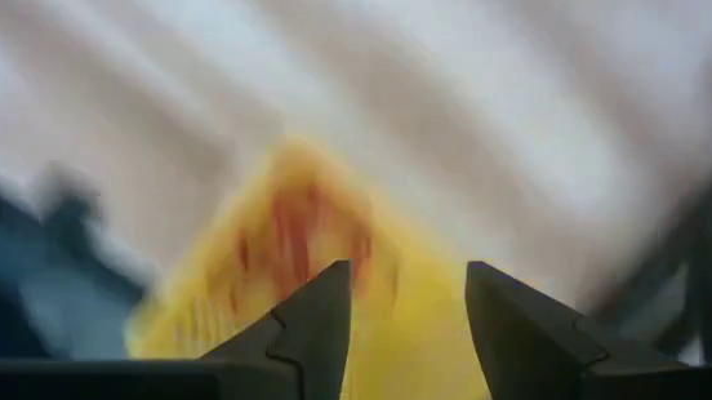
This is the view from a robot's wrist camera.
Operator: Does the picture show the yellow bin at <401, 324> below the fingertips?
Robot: yes
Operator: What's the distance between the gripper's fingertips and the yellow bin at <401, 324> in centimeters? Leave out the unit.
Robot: 15.3
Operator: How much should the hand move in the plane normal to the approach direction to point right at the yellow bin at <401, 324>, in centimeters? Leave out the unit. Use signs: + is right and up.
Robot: [0.7, -10.1]
